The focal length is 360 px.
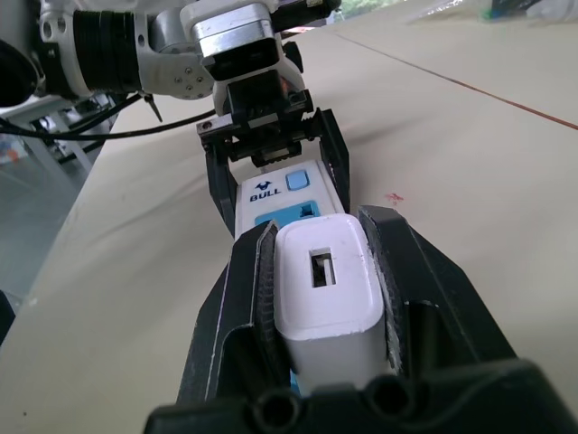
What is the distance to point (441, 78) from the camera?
0.348 m

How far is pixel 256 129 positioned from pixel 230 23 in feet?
0.233

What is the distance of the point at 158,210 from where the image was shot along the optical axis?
0.993 feet

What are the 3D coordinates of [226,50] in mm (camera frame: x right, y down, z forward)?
(-28, -81, 172)

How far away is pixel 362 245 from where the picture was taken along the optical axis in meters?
0.087

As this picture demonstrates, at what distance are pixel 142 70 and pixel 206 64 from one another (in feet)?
0.326

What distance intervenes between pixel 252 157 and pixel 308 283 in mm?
178

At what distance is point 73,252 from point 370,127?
0.265m

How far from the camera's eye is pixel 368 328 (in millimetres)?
70

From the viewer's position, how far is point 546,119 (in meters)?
0.246

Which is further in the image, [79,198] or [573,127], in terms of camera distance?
[79,198]

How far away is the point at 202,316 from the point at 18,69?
25.8 centimetres

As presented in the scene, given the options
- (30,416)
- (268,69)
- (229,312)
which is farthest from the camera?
(268,69)

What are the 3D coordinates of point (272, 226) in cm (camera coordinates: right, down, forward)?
(-0.3, 0.3, 9.8)

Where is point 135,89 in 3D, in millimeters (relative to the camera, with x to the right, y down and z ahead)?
(-112, -95, 266)

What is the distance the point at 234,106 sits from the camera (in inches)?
8.48

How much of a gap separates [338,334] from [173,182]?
29.7 centimetres

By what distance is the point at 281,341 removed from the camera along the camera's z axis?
0.073m

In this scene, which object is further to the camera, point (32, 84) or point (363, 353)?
point (32, 84)

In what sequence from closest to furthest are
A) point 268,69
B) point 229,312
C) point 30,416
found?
point 229,312 < point 30,416 < point 268,69

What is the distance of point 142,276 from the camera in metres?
0.233

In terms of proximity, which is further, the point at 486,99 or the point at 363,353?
the point at 486,99

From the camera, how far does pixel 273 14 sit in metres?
0.186
